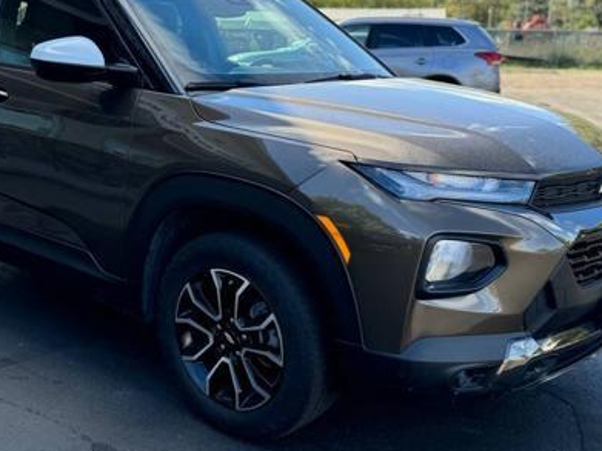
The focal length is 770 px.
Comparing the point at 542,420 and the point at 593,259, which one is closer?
the point at 593,259

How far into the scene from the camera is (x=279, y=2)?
4141 millimetres

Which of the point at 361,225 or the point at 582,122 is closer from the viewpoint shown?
the point at 361,225

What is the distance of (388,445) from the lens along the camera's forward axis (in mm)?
3163

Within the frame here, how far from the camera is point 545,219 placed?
262 centimetres

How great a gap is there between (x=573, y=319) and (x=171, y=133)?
161 centimetres

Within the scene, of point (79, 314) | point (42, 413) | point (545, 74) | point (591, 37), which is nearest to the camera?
point (42, 413)

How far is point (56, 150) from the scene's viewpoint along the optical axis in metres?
3.32

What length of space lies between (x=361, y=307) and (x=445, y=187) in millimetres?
478

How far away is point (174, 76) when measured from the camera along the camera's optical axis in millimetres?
3073

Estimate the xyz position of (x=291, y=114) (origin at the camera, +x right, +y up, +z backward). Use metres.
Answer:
(-0.04, 0.41, -2.86)

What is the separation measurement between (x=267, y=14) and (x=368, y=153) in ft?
5.26

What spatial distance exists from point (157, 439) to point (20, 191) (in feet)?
4.44

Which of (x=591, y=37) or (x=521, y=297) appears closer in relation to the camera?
(x=521, y=297)

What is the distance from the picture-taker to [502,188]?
2.60 meters

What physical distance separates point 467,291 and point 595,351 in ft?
2.54

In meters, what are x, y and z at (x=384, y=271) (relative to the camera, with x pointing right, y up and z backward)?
(0.26, -0.15, -2.51)

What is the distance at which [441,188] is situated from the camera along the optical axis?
2.55m

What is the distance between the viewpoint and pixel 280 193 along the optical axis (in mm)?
2670

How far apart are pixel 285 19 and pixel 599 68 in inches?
1604

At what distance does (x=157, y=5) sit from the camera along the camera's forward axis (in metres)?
3.36

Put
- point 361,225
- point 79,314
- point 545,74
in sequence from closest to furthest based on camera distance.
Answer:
point 361,225
point 79,314
point 545,74

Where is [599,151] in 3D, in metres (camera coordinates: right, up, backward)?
(1.14, 0.28, -3.08)
